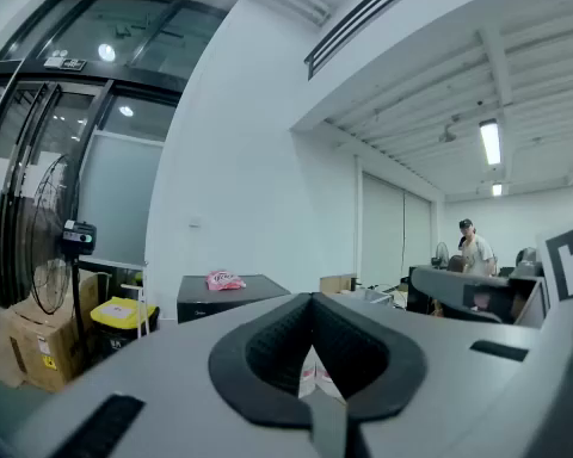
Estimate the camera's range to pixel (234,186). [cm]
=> 159.6 cm
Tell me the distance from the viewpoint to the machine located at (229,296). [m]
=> 0.906 m
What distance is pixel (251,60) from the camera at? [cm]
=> 158.0 cm
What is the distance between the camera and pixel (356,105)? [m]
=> 1.592 m
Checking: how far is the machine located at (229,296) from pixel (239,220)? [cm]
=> 84.3 cm
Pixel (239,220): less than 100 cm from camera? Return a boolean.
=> false
